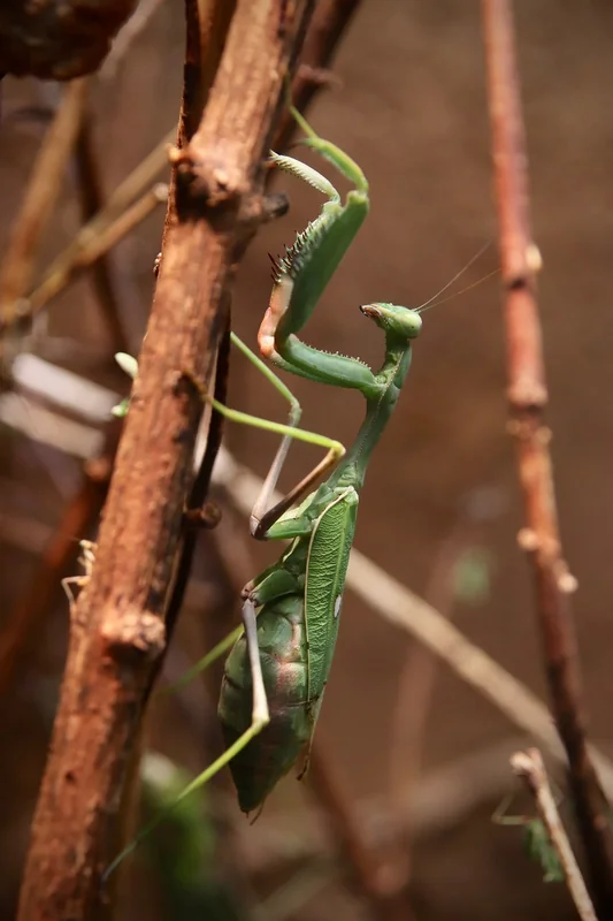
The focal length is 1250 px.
Length of the praying mantis at (320, 514)?
A) 3.1 in B) 4.7 in
A
